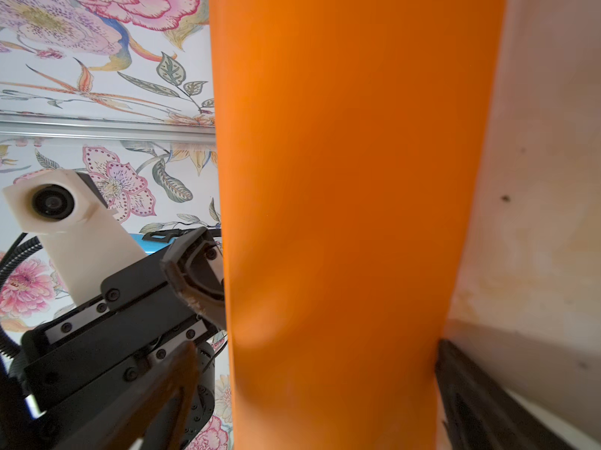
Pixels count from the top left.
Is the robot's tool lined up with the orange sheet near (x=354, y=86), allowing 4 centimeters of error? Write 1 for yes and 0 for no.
0
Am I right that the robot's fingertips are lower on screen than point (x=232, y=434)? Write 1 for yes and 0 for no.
0
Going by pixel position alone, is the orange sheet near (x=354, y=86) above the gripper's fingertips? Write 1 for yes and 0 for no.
1
